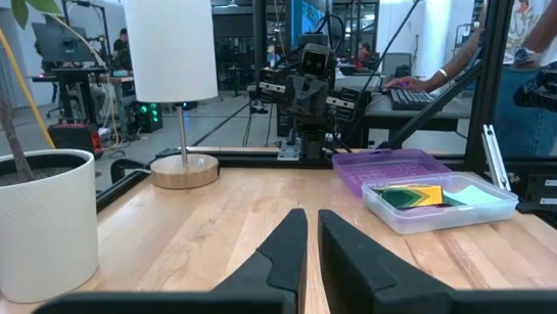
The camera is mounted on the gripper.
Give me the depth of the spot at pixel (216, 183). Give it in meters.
0.679
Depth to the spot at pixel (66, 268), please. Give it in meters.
0.357
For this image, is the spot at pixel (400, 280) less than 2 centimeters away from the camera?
no
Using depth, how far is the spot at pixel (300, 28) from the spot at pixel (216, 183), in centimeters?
88.8
